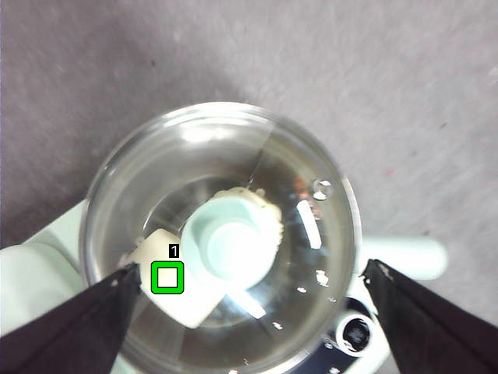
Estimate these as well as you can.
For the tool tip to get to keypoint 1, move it five centimetres to the left, five centimetres down and seven centimetres forward.
